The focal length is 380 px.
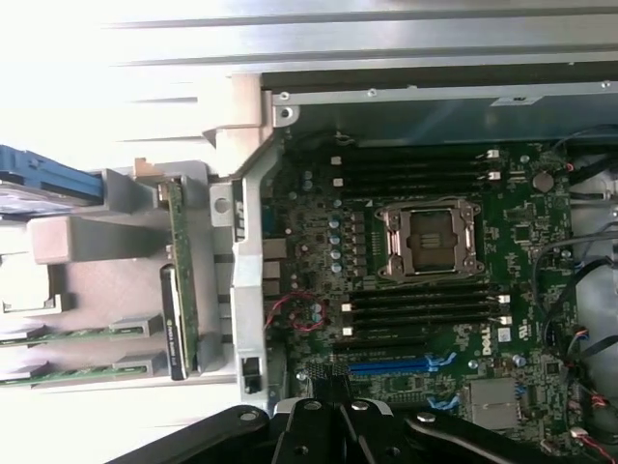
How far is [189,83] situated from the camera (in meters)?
0.382

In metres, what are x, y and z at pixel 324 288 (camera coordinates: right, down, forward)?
(0.016, 0.049, 0.361)

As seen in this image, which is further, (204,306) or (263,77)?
(204,306)

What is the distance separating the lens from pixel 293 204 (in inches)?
14.26

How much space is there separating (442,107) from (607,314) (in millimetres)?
295

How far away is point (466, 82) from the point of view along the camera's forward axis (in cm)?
21.7

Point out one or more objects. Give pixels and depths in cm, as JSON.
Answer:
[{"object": "processor socket", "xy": [431, 240], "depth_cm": 36.2}]

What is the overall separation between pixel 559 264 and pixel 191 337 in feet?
1.147

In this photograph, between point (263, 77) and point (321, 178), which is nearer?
point (263, 77)

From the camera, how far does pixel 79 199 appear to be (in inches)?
12.18

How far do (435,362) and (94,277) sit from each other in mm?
334

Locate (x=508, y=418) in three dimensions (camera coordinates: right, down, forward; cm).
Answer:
(19.0, 17.3, 35.7)

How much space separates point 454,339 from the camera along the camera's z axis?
36.4cm

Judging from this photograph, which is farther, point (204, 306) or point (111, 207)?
point (204, 306)

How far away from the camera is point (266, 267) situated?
0.333 metres

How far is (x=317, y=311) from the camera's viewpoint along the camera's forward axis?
35.1 cm

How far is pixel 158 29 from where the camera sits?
383 millimetres

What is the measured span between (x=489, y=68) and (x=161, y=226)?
30.3cm
